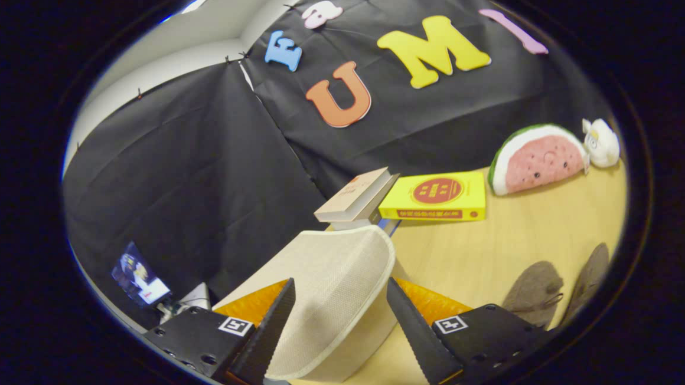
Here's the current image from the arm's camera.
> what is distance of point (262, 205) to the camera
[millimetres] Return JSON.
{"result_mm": 1000}
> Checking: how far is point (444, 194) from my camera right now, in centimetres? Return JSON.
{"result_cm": 41.6}
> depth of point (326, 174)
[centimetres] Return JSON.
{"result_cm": 110.8}
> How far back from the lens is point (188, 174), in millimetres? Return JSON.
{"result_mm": 768}
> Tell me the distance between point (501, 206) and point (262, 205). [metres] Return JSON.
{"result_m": 1.059}
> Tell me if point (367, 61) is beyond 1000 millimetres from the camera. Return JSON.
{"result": false}
